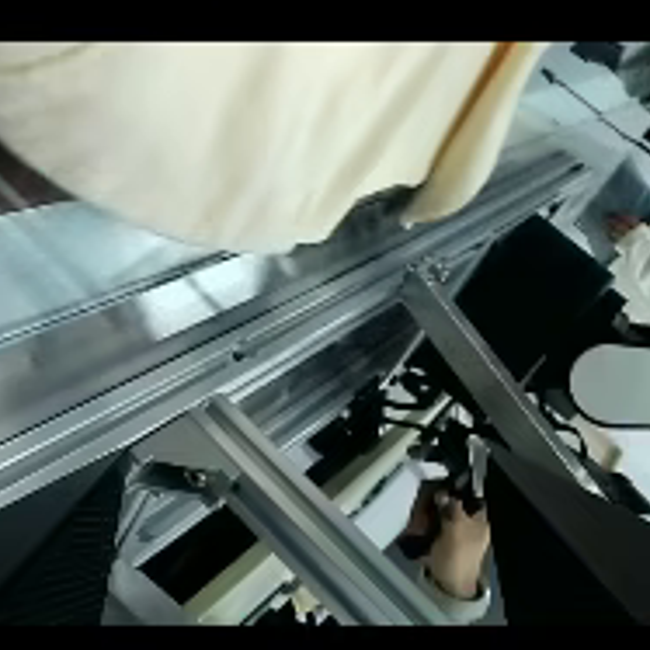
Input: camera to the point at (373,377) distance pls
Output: around 57.2 cm
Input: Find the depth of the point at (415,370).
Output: around 60.6 cm
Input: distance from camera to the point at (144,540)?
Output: around 37.6 cm
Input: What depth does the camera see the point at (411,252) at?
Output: around 44.9 cm
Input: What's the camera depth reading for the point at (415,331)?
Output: around 56.4 cm
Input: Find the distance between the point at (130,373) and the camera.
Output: around 28.2 cm
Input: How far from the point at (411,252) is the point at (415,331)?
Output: around 12.4 cm
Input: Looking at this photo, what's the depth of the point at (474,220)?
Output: around 51.8 cm
